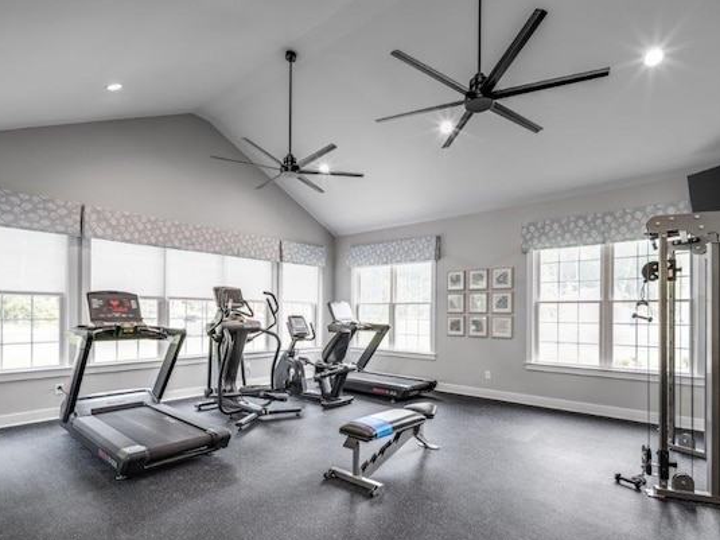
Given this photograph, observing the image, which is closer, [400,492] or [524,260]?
[400,492]

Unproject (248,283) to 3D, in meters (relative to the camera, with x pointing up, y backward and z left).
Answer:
(-0.24, -7.51, 1.97)

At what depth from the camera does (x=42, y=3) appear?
114 inches

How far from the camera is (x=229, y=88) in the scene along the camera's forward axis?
19.5 ft

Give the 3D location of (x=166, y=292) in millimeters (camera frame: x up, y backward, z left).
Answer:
(-348, -6438, 2922)

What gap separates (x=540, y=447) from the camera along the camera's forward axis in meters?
4.34

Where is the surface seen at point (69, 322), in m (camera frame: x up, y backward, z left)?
(-0.67, -5.48, 3.71)

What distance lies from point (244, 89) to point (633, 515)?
632 cm

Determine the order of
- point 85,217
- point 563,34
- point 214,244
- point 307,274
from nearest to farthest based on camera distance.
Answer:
point 563,34
point 85,217
point 214,244
point 307,274

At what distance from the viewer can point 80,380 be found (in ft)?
14.7

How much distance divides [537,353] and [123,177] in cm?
650

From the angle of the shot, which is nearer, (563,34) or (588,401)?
(563,34)

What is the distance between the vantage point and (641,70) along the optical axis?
13.2 ft

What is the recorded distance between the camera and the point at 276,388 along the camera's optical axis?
6.45m

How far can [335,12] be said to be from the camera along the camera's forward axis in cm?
433

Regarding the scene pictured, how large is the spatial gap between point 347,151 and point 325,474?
4.58m

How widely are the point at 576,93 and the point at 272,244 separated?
5.28 m

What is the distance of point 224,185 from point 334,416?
13.7 feet

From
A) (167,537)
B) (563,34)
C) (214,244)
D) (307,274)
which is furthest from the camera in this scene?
(307,274)

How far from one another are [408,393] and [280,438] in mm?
2410

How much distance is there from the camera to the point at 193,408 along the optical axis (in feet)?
19.3

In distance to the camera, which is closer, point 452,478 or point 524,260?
point 452,478

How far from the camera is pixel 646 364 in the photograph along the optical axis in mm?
5299
